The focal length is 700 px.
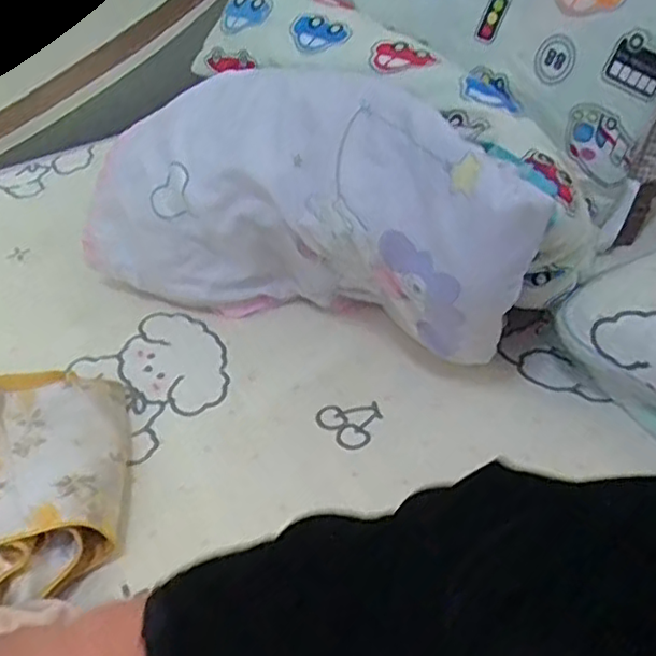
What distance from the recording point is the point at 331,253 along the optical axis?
2.159ft

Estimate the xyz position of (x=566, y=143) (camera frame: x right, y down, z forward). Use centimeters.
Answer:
(25.3, -19.6, 73.9)

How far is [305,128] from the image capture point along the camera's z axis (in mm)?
633

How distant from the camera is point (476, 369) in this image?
0.713 meters

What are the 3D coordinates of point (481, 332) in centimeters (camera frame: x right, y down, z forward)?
(13.5, 0.4, 61.3)

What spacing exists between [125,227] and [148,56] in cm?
54.4

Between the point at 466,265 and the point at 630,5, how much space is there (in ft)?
1.050

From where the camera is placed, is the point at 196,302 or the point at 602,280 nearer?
the point at 602,280

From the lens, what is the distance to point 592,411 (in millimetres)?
679

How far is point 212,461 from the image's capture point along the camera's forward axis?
26.05 inches

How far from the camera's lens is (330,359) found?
74.6cm

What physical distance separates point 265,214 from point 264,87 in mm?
129

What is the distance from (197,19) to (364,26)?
1.687 feet

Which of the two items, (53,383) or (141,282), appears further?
(141,282)

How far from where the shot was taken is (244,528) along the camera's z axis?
1.978ft

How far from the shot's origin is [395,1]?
795 mm

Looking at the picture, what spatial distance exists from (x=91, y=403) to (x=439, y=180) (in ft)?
1.257

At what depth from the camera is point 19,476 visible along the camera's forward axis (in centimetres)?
58.8

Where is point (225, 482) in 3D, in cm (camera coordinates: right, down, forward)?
(-9.5, 14.2, 64.3)

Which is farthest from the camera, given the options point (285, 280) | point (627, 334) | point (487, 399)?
point (285, 280)

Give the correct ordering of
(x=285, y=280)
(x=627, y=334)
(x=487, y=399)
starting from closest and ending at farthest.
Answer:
(x=627, y=334) → (x=487, y=399) → (x=285, y=280)

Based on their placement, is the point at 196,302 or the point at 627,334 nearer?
the point at 627,334

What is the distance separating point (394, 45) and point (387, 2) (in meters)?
0.140
